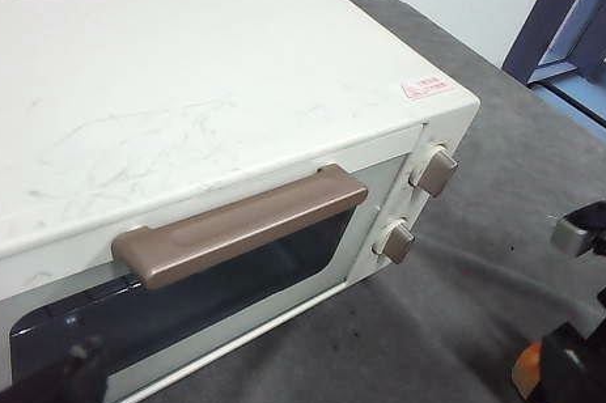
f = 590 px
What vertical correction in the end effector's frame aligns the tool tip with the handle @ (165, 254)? down 31 mm
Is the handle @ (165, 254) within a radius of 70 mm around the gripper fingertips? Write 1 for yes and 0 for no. 0
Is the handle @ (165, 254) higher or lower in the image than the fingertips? higher
